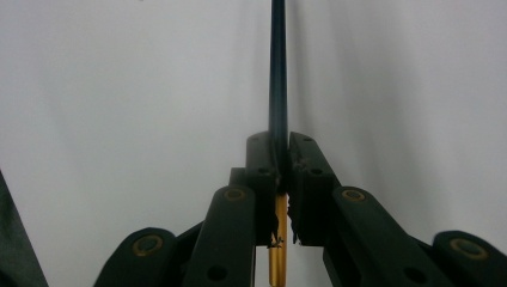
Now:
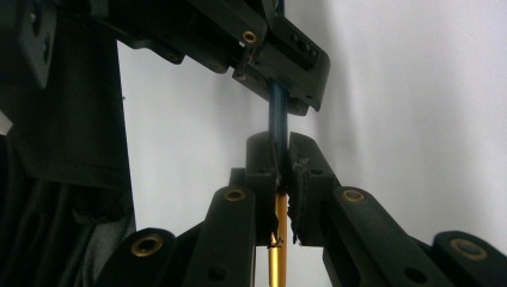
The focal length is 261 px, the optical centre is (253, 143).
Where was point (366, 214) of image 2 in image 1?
on the gripper
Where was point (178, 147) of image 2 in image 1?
[29, 47]
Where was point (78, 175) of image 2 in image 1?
out of view
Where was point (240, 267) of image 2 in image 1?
on the gripper
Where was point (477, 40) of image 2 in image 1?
out of view
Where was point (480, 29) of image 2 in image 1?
out of view
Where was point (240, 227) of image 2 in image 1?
on the gripper
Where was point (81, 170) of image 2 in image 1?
out of view
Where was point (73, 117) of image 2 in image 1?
out of view
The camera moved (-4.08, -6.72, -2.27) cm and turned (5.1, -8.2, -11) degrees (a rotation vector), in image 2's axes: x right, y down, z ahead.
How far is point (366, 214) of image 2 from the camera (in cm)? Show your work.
Same point in image 1: it moves with the camera, so can't triangulate
Depth by eye ≈ 6.5 cm
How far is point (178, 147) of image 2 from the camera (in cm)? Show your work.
Same point in image 1: (29, 47)
Lens distortion: small
Corrected for the turn = (29, 47) rotated by (-5.1, 8.2, 11) degrees = (109, 48)
Parallax in y = 48 − 147 = -99 px
Pixels from centre = 48 − 143 = -95 px
Depth = (focal length × move down − pixels from centre × move ahead) / parallax = (261 × (-6.72) − (-95) × (-2.27)) / (-99) = (-1753.92 − 215.65) / (-99) = -1969.57 / (-99) = 19.9 cm
